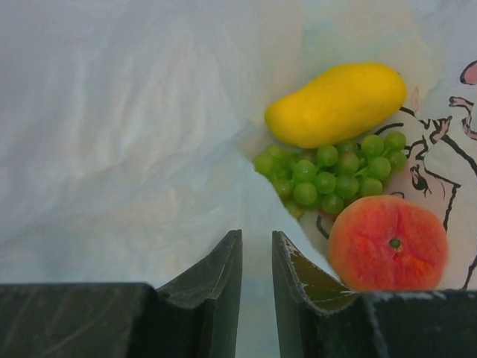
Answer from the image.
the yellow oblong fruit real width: 0.067 meters
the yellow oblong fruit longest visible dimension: 0.117 meters
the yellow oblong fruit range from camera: 0.272 meters
